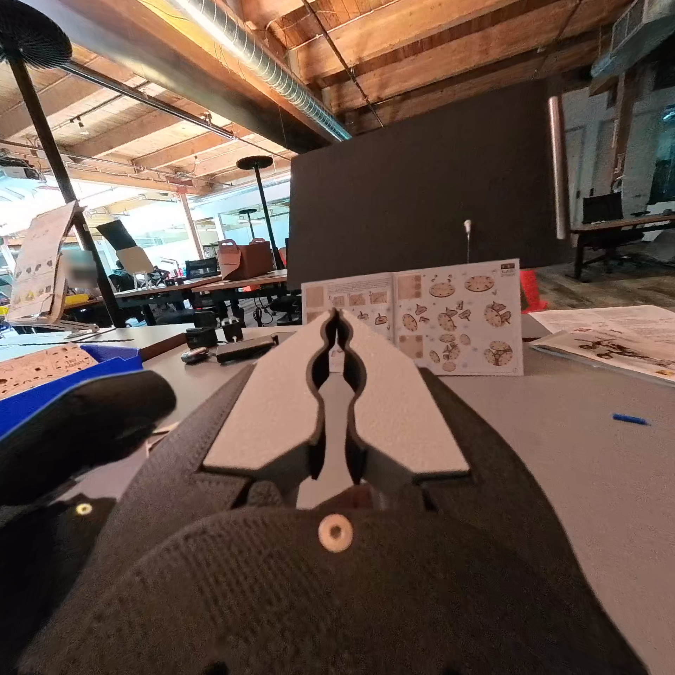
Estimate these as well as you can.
1. Which is further into the scene, the spot at pixel <136, 366> or the spot at pixel <382, 418>?
The spot at pixel <136, 366>
2. If I'm looking through this camera, how far away is the spot at pixel <549, 283>, in cm?
376.0 cm
3. The spot at pixel <623, 265> is how far from the camera, in cm?
407.1 cm
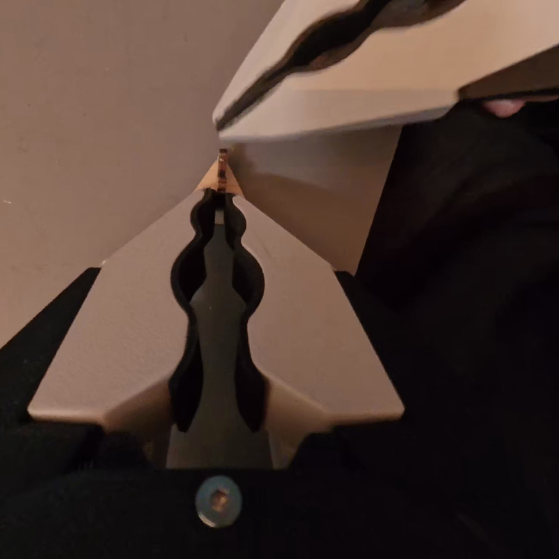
4. Which is further into the scene, the spot at pixel <77, 366> or the spot at pixel <259, 190>?
The spot at pixel <259, 190>
5. If I'm looking through this camera, how far away is the spot at pixel <216, 464>, in cm?
14.9 cm
6. The spot at pixel <405, 186> is how far from the camera, in cm?
18.9 cm
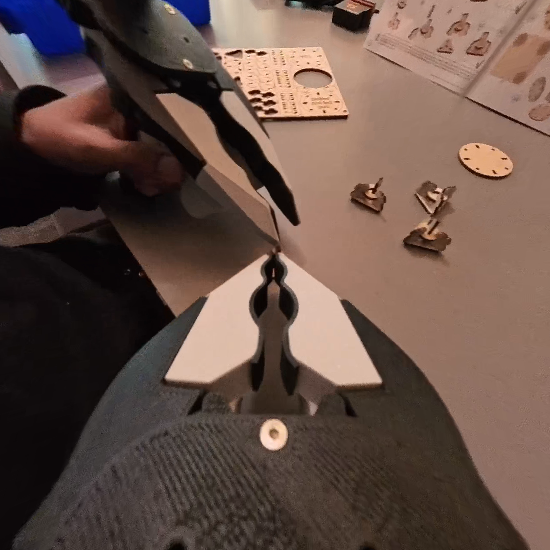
7. Which is further into the scene, the spot at pixel <413, 294> or the spot at pixel <425, 210>?
The spot at pixel <425, 210>
8. If I'm looking through this camera, how far away is the spot at pixel <211, 37>, in cm?
37.4 cm
9. The spot at pixel <52, 30> is how far from the camera, in cm?
31.3 cm
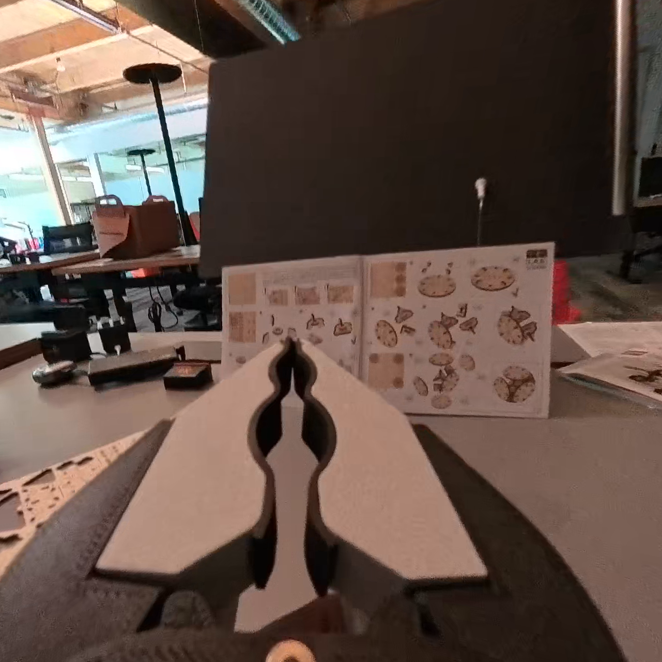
10. Which is further into the scene, the spot at pixel <417, 217> or the spot at pixel <207, 29>?
The spot at pixel <207, 29>
11. If I'm looking through this camera, how far away is the spot at pixel <588, 525>, in cm?
27.9 cm
12. The spot at pixel <411, 116> is how far from the camera, in cm?
49.5 cm
